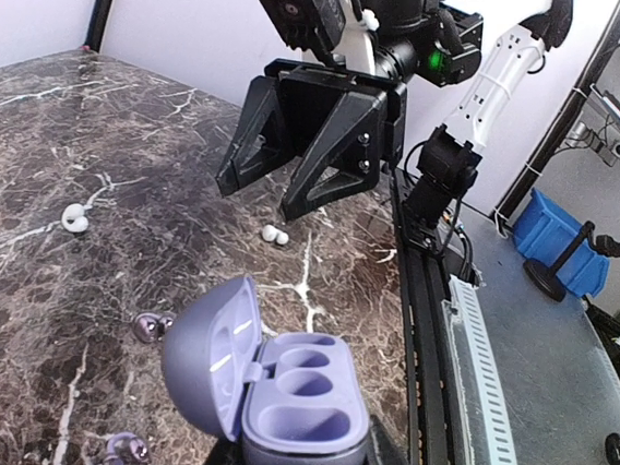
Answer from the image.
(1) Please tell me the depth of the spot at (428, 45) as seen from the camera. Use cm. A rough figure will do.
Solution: 28 centimeters
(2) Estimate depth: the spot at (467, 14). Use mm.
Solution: 296 millimeters
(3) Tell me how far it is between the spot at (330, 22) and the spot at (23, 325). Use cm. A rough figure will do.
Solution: 26 centimeters
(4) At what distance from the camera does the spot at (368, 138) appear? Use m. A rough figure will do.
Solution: 0.21 meters
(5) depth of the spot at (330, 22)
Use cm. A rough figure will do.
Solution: 18 centimeters
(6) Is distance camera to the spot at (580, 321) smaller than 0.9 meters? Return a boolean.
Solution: true
